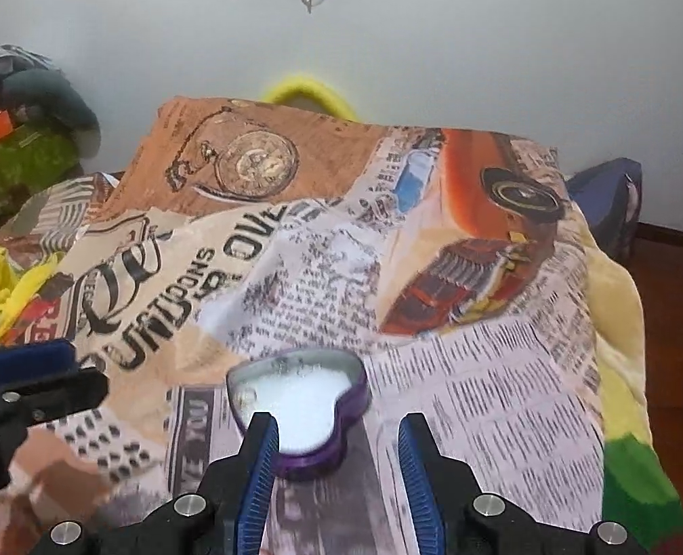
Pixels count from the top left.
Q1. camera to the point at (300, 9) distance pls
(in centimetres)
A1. 118

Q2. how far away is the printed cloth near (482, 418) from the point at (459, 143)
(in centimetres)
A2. 59

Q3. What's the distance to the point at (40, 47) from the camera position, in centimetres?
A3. 125

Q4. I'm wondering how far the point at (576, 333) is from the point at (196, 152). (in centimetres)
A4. 60

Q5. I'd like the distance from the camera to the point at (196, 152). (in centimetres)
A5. 64

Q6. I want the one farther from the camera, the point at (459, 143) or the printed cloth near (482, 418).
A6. point at (459, 143)

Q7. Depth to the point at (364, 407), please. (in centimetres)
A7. 29

